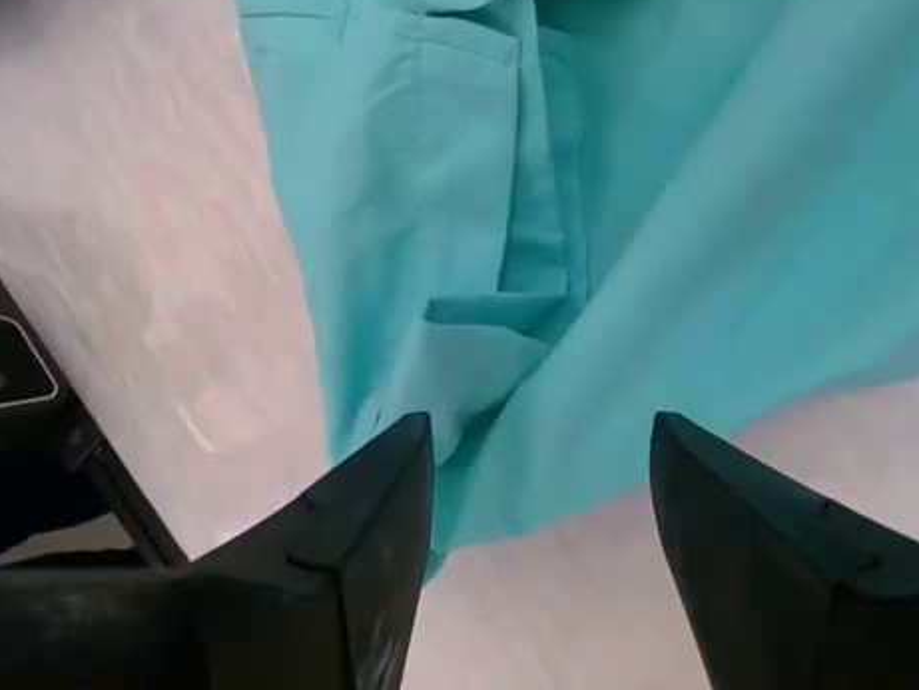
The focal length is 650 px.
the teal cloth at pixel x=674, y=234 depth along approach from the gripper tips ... 6 cm
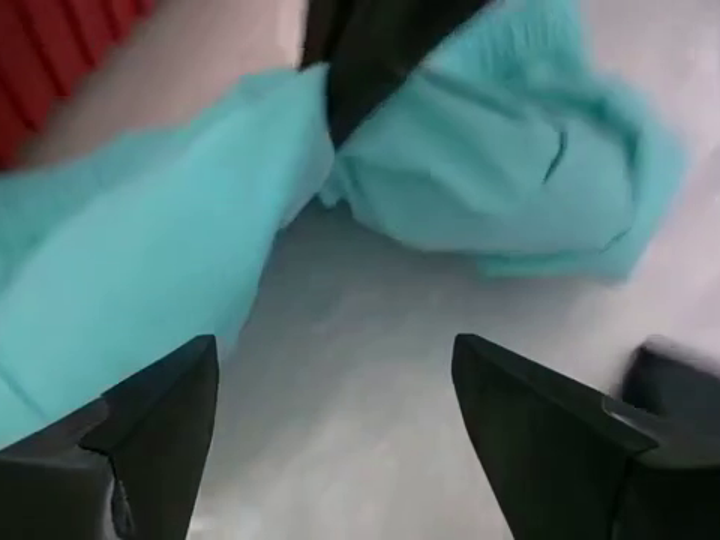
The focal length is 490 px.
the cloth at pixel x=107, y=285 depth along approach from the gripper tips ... 4 cm
